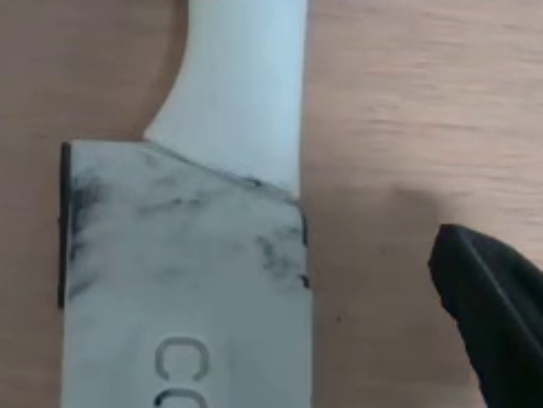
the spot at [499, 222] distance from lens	17.3 cm
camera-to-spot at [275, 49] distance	15.2 cm
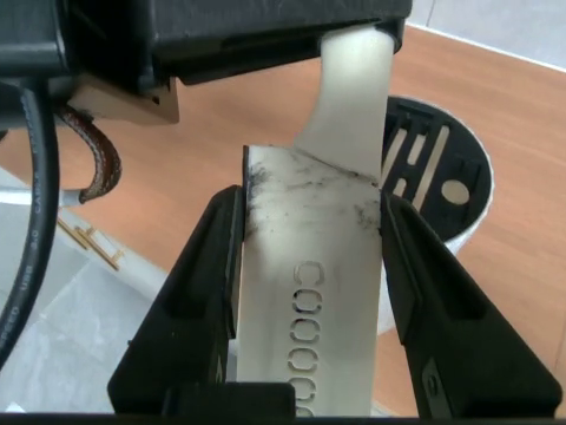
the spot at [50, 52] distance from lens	9.8 cm
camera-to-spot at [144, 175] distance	57.2 cm
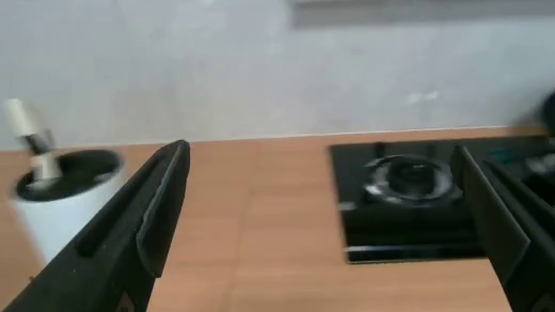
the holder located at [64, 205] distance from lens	45.2 cm
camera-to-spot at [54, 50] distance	91.9 cm
